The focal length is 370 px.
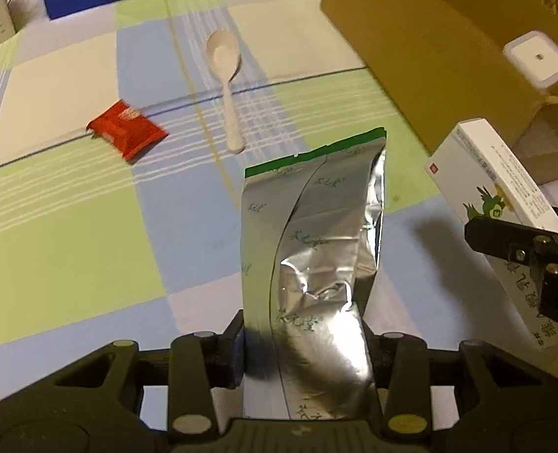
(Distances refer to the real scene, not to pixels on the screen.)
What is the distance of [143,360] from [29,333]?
18.3 centimetres

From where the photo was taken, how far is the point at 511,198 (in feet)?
0.499

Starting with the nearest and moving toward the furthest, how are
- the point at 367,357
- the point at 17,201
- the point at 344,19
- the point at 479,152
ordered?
the point at 367,357 → the point at 479,152 → the point at 17,201 → the point at 344,19

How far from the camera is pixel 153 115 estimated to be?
315 mm

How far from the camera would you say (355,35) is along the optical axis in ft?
1.229

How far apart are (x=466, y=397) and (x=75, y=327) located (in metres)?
0.232

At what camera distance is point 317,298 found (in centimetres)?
11.4

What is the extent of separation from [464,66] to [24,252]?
0.368 meters

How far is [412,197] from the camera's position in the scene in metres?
0.292

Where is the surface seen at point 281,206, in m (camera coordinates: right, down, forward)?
(0.001, -0.007, 0.134)

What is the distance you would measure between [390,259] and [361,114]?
0.506 feet

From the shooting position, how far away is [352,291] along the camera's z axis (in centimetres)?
11.3

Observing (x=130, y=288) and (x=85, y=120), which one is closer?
(x=130, y=288)

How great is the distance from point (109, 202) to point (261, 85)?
0.184 metres

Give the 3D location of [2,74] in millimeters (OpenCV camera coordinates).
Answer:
(-350, -189, 335)

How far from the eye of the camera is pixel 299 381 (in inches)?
4.12

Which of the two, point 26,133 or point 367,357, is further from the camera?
point 26,133

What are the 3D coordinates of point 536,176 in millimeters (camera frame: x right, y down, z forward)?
(243, -48, 286)

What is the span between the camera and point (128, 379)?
0.078 metres

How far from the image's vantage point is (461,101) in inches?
10.00

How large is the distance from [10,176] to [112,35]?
0.220m

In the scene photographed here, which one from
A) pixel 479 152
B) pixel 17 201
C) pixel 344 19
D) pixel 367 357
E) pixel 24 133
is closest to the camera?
pixel 367 357

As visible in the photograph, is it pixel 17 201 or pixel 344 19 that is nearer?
pixel 17 201
